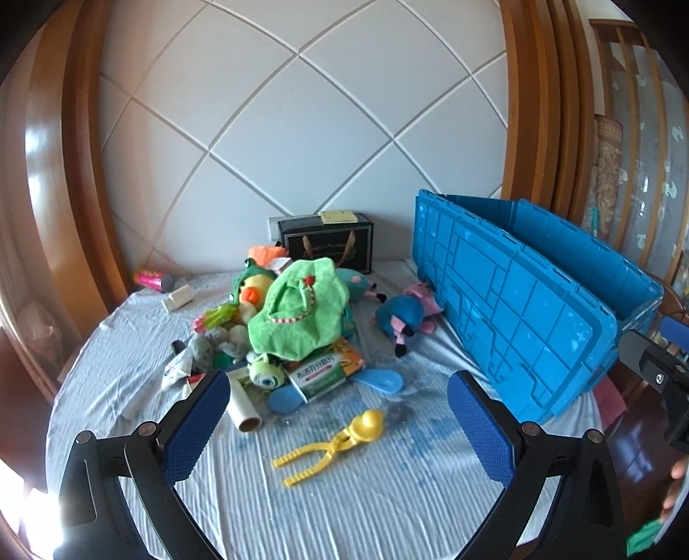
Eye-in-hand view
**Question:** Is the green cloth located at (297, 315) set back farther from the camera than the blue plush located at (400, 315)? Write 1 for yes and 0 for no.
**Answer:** 0

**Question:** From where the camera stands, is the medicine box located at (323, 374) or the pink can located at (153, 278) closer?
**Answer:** It's the medicine box.

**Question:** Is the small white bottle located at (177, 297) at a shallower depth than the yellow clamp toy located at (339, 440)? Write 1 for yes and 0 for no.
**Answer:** 0

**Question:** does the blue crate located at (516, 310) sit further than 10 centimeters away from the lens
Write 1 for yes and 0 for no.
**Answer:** 1

